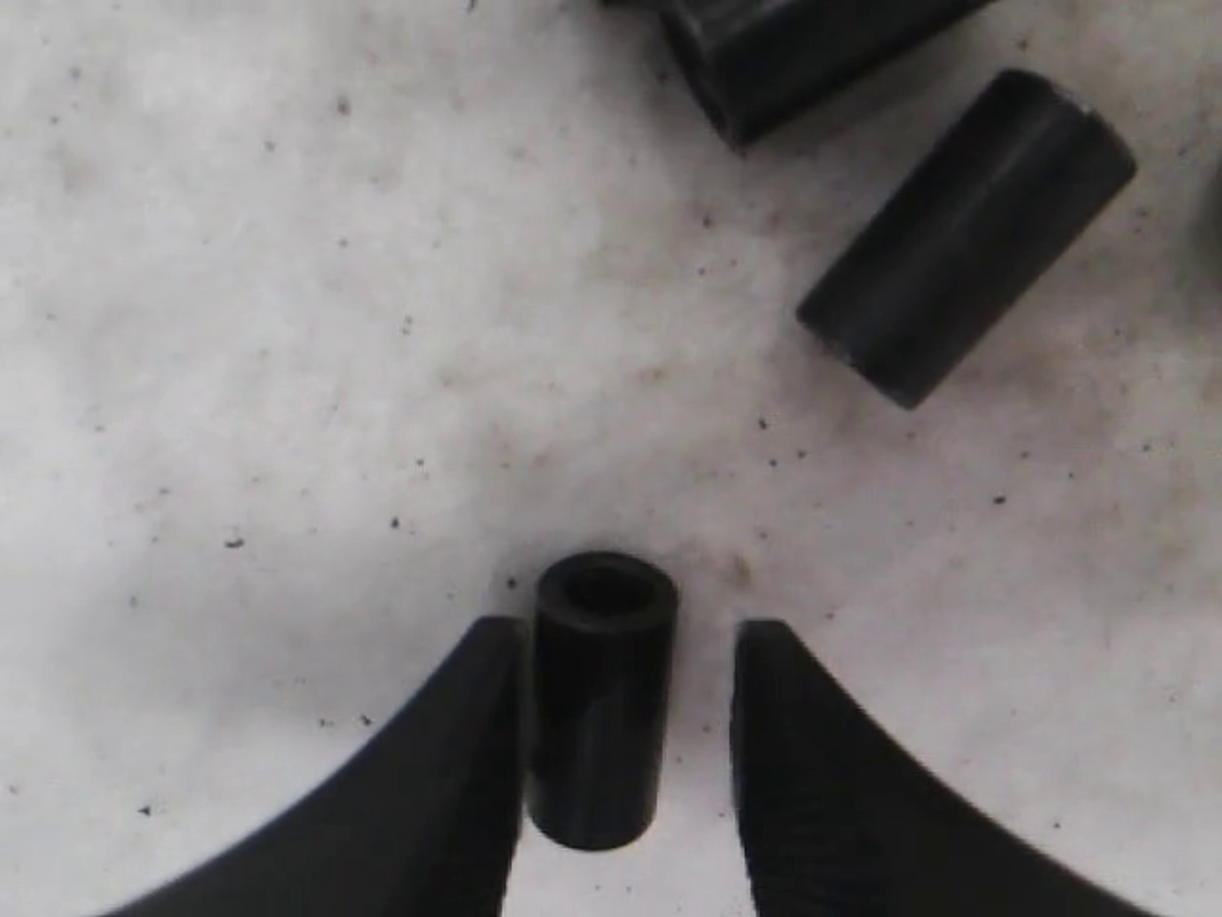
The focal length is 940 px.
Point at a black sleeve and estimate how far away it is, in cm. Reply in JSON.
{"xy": [602, 698], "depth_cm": 11.0}
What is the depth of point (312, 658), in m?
0.12
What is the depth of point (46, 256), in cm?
10.0
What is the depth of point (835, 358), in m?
0.12
